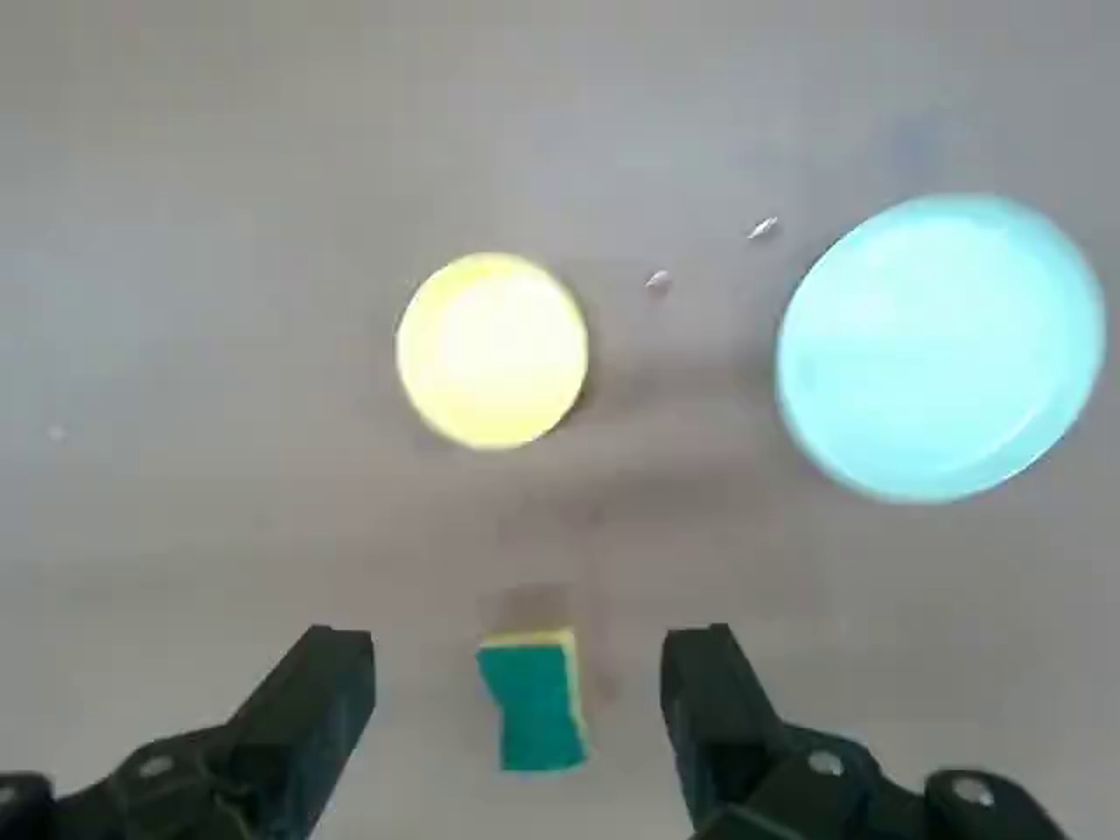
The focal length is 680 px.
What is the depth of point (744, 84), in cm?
40.8
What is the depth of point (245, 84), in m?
0.452
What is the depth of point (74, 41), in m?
0.460
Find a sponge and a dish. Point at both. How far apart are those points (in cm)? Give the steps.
Sponge: pixel (534, 700), depth ≈ 49.3 cm
Dish: pixel (492, 349), depth ≈ 45.9 cm
Gap across the image ≈ 25.4 cm
Depth gap = 49.3 − 45.9 = 3.4 cm
Total distance = √(gap across the image² + depth gap²) = √(25.4² + 3.4²) = 25.6 cm
